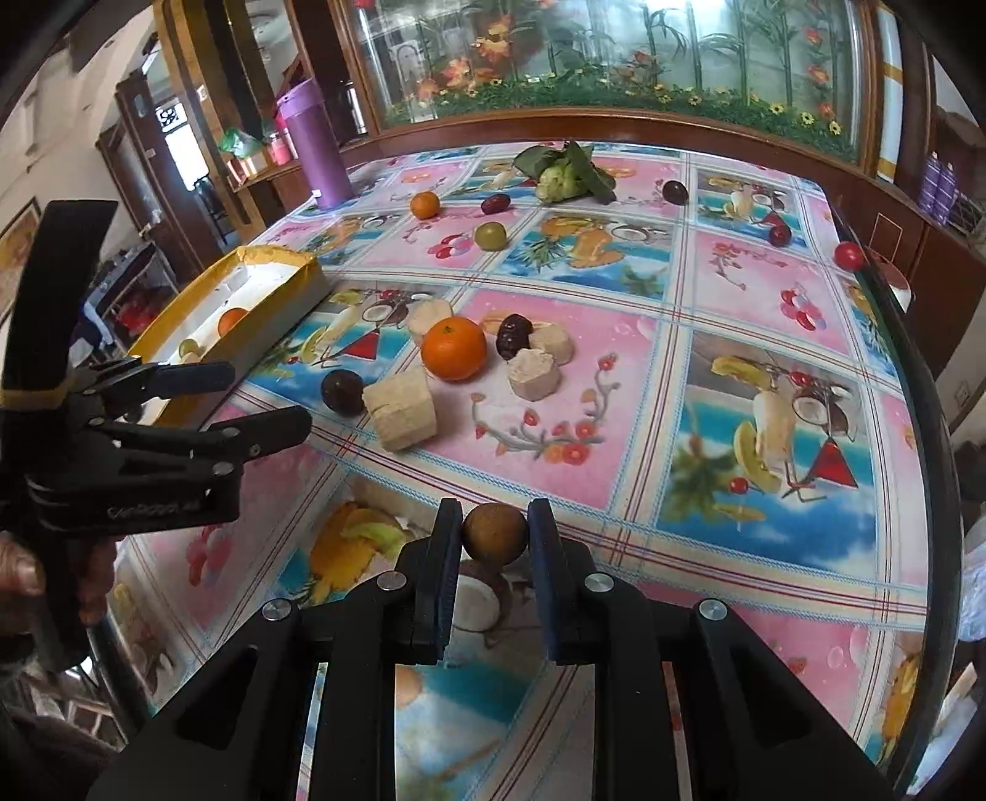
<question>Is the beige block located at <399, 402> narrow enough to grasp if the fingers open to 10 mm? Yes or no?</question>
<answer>no</answer>
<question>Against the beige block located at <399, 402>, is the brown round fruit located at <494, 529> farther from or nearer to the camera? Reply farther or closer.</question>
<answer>closer</answer>
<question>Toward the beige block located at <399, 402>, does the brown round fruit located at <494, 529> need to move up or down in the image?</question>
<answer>up</answer>
